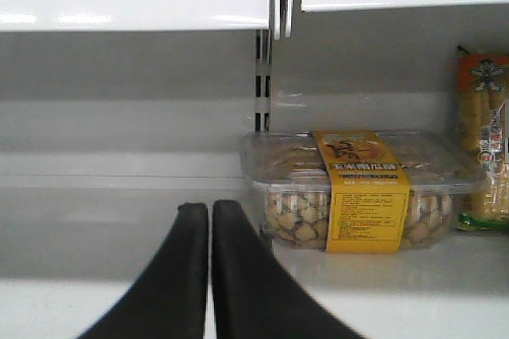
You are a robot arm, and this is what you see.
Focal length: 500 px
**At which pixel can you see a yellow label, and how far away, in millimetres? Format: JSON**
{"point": [358, 191], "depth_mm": 477}

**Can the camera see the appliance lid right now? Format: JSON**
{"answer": false}

